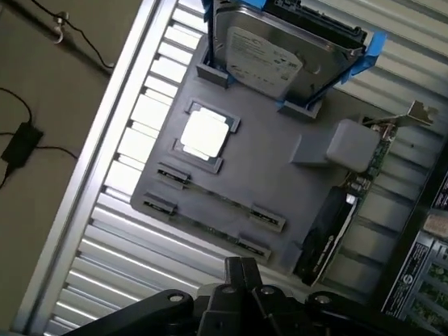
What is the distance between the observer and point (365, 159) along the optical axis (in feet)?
0.682

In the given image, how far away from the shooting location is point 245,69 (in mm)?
291

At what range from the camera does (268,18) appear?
0.199m

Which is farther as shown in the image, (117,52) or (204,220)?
(117,52)

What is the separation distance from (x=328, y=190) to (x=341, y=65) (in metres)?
0.163

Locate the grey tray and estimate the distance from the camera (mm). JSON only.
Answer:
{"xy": [281, 191], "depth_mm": 346}

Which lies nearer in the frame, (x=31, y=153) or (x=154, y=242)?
(x=154, y=242)

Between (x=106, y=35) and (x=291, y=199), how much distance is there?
1.125 meters

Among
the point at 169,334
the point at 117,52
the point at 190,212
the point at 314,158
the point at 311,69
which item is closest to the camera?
the point at 169,334

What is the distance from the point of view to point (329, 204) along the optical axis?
0.982 feet

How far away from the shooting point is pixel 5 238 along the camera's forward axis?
1.206 m

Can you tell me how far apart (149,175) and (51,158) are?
1.032m

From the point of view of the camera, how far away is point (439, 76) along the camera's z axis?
0.354 metres

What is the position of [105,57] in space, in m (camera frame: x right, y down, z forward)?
(-0.448, -0.416, 1.192)

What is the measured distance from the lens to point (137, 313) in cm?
9.1

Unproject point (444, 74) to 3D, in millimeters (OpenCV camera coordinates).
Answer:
(242, -102, 354)

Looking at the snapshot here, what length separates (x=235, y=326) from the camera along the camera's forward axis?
83 millimetres

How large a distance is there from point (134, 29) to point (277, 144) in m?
0.202
